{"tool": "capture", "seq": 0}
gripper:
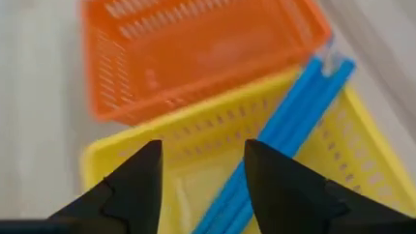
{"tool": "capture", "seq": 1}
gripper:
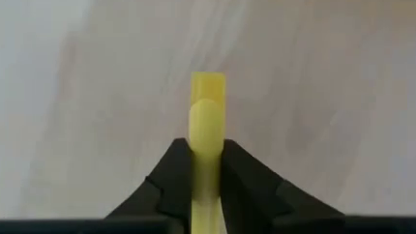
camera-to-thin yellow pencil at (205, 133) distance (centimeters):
10
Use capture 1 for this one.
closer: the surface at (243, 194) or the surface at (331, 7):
surface at (243, 194)
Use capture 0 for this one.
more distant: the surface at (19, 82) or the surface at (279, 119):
surface at (19, 82)
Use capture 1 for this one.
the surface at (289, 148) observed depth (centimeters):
17
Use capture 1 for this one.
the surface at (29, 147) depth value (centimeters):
16
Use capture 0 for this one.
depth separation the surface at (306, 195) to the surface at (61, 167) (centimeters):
18
